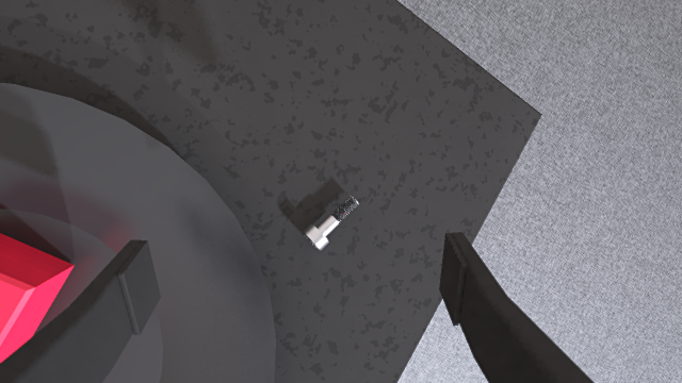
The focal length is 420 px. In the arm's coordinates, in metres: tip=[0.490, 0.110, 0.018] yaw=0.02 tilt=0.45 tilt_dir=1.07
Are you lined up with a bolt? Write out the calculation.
Bolt: pixel (329, 223)
Spot straight below the gripper: (278, 239)
Error right in the image ≈ 0.021 m
Error up in the image ≈ 0.007 m
Image right, in the arm's axes = (cos(yaw), sin(yaw)) = (cos(0.02), sin(0.02)) = (1.000, 0.020)
Image up, in the arm's axes = (-sin(yaw), cos(yaw)) = (-0.020, 1.000)
Move = error right × image right + error up × image up = 0.021 × (1.000, 0.020) + 0.007 × (-0.020, 1.000) = (0.021, 0.007) m
Target = tip + move = (0.490, 0.110) + (0.021, 0.007) = (0.511, 0.117) m
Length of the move = √(0.021² + 0.007²) = 0.022 m
Lined up (within 0.02 m)? 0.022 ≥ 0.02, so no
